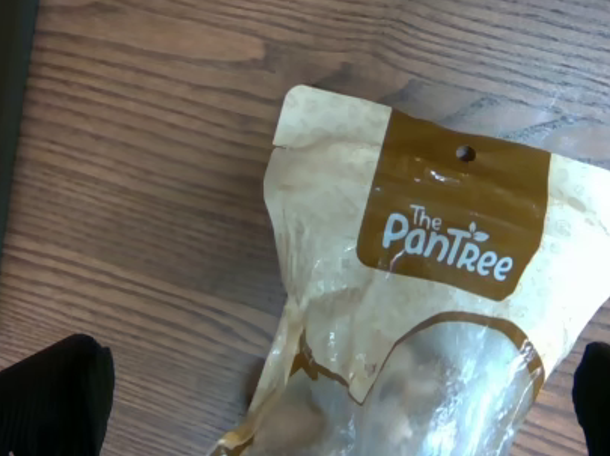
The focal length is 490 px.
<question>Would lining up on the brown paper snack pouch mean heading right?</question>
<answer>yes</answer>
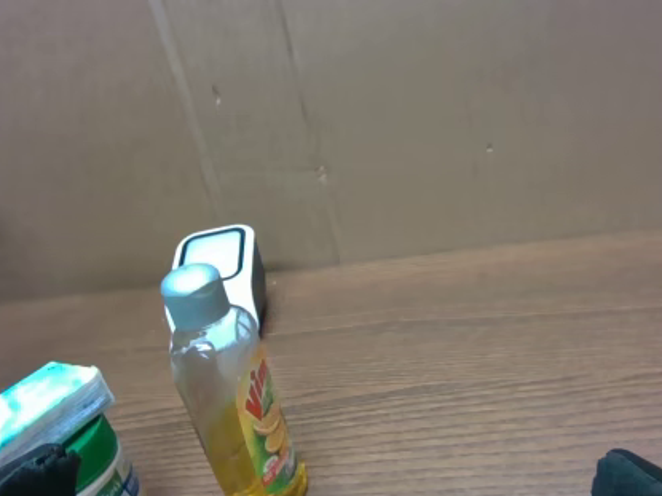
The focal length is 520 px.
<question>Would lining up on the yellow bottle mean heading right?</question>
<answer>no</answer>
